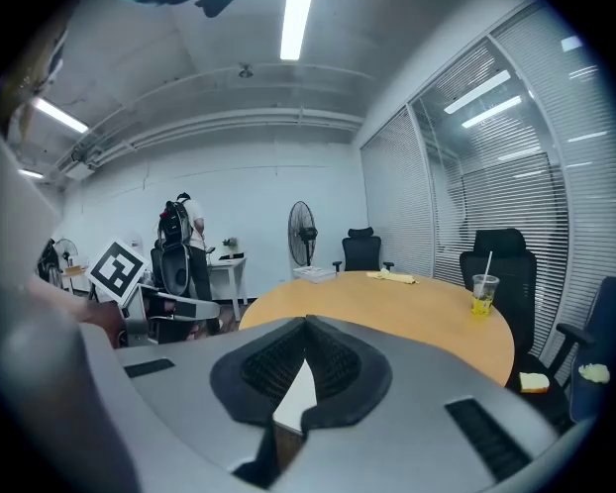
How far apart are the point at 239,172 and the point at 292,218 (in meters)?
1.176

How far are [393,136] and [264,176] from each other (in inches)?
73.67

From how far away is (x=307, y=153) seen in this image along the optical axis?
2.228m

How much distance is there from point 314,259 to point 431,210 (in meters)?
1.658

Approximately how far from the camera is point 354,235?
6.551ft

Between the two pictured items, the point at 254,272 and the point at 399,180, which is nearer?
the point at 399,180

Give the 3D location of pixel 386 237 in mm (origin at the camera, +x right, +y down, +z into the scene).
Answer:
(1008, -116, 1777)

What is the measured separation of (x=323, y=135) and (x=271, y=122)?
965 mm

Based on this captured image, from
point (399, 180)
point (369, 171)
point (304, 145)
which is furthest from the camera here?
point (304, 145)

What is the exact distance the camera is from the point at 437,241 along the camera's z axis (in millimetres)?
1096

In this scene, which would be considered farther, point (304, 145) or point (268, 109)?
point (304, 145)

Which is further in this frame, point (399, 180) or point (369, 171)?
point (369, 171)

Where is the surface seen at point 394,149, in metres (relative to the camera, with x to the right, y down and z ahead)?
(1.021, -1.127, 1.412)

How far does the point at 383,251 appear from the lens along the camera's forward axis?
1846 millimetres

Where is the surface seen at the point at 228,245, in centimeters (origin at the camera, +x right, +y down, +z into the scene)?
(-114.3, -1.6, 199.4)

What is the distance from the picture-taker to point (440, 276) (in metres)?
1.074

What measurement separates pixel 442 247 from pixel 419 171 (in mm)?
759

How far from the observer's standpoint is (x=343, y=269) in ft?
7.476

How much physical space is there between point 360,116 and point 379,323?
9.260 ft

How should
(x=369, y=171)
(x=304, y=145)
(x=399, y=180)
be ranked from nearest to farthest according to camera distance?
(x=399, y=180)
(x=369, y=171)
(x=304, y=145)

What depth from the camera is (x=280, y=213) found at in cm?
220.6

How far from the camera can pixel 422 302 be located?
1.587 feet

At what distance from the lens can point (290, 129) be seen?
2159mm
